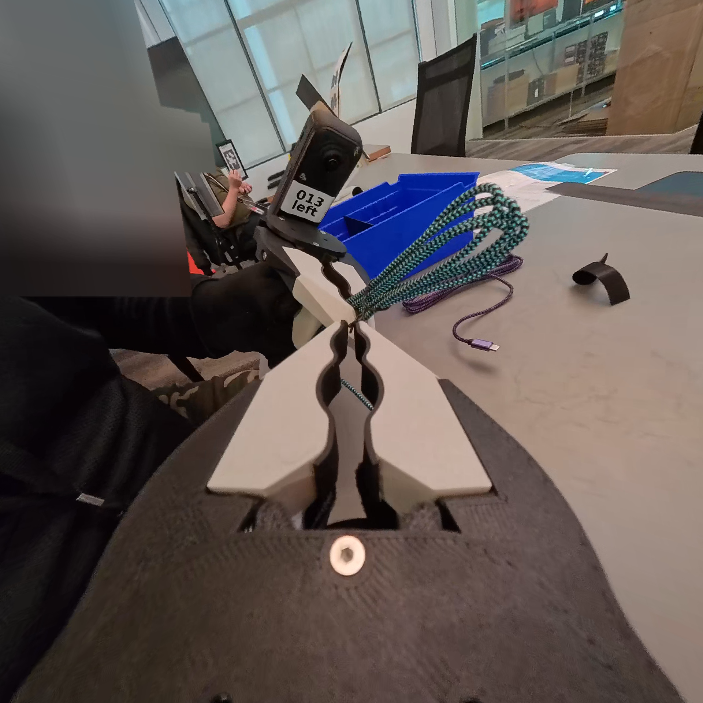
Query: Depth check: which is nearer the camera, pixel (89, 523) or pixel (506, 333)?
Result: pixel (89, 523)
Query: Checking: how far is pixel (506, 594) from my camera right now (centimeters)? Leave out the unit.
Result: 4.5
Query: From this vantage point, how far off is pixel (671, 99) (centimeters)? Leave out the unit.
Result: 218.4
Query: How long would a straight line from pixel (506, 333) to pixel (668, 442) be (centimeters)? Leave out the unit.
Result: 14.8
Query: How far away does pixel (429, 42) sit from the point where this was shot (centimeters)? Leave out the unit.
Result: 401.1
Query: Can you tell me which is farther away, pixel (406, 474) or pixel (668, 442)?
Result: pixel (668, 442)
